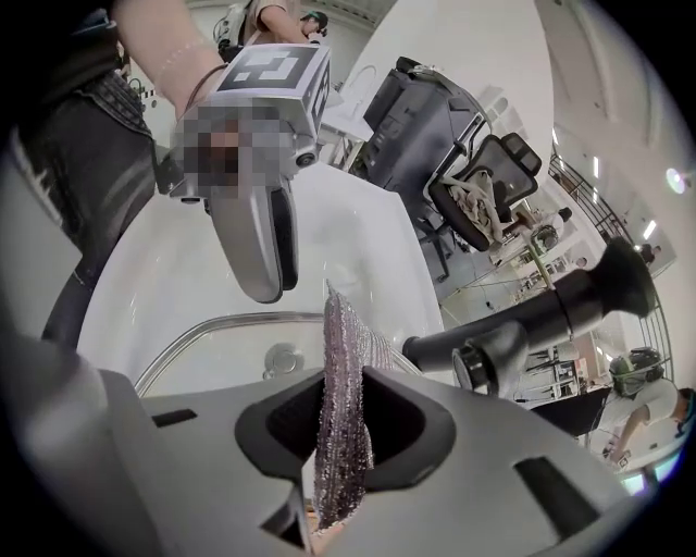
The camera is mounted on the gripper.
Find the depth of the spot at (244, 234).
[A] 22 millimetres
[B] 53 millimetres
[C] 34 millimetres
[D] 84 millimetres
[D]
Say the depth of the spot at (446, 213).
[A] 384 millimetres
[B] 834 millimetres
[B]
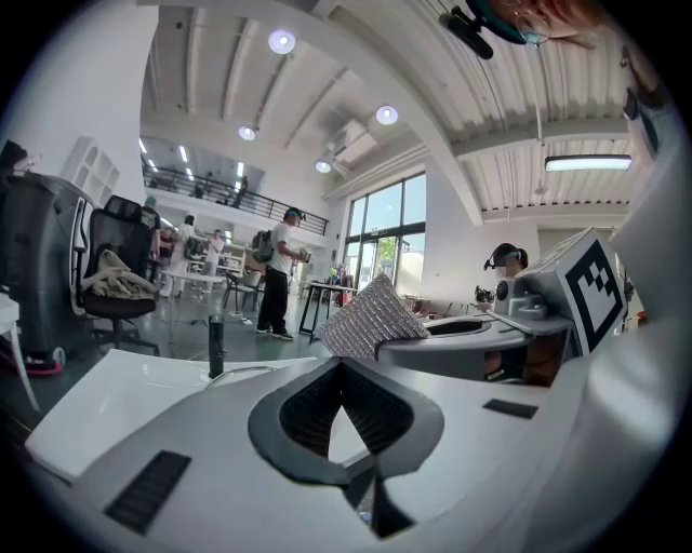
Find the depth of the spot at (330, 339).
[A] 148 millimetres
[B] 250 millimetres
[A]
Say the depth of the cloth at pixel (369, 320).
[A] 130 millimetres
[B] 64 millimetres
[A]
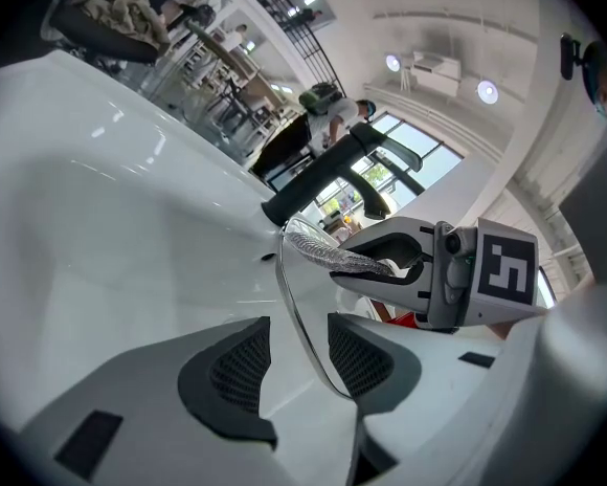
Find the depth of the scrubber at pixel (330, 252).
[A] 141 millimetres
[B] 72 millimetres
[A]
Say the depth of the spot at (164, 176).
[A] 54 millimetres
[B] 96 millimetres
[B]
